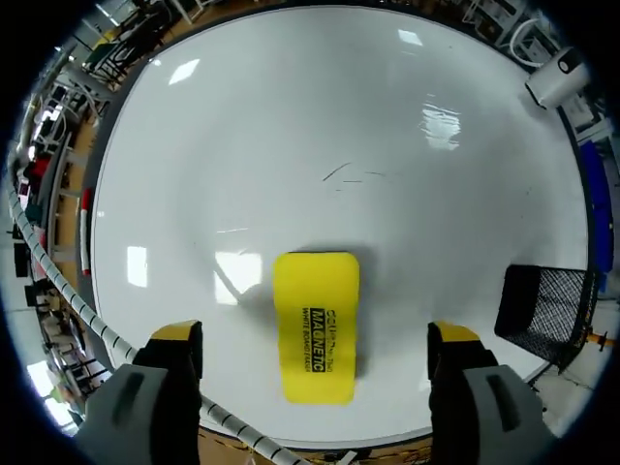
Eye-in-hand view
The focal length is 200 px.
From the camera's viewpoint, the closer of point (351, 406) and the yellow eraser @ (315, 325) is the yellow eraser @ (315, 325).
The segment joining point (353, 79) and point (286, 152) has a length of 3.8 inches.
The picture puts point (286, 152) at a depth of 5.7 inches.
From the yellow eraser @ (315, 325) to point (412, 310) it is 3.0 inches.
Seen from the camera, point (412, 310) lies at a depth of 5.2 inches.
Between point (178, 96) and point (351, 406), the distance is 14.7 inches.
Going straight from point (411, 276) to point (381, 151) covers 3.7 inches.
